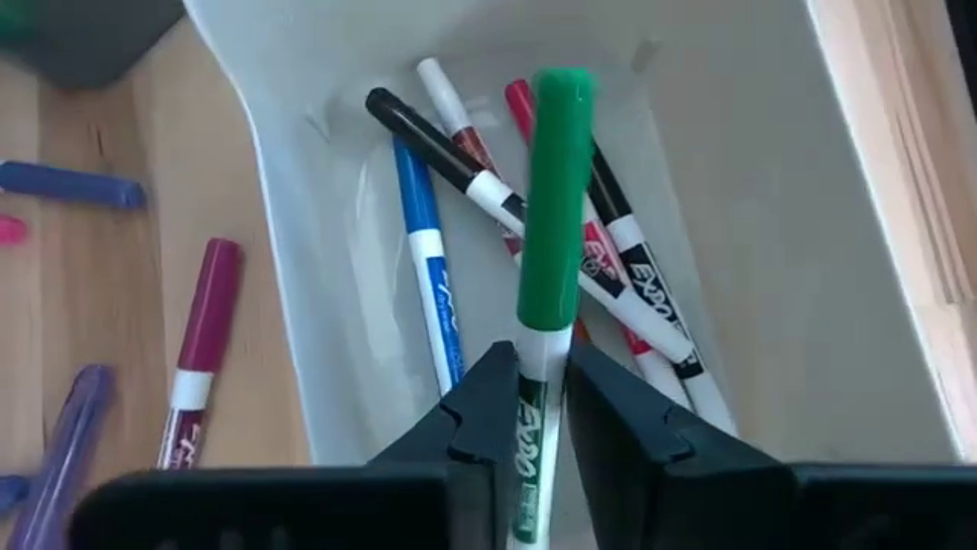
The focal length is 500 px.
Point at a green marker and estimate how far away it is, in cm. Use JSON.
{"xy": [565, 84], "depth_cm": 8.3}
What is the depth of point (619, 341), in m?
0.168
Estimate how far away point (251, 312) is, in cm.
17.5
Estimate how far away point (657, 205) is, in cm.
17.6
